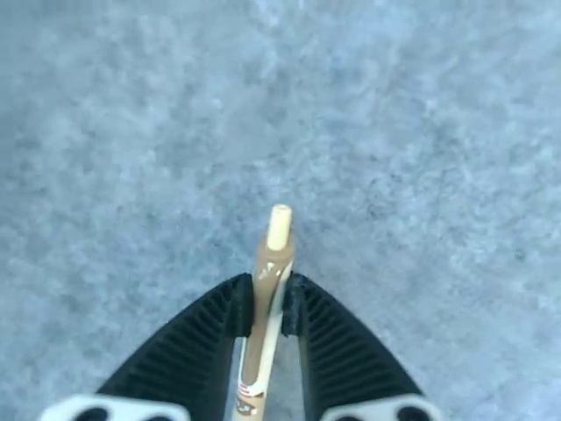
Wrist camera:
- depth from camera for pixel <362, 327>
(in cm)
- 10 cm.
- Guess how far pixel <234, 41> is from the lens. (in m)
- 0.10 m.
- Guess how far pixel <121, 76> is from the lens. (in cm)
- 11 cm.
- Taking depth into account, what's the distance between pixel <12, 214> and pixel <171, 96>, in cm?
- 6 cm.
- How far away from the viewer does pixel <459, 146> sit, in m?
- 0.12 m.
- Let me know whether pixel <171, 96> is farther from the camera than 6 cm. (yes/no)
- Yes.
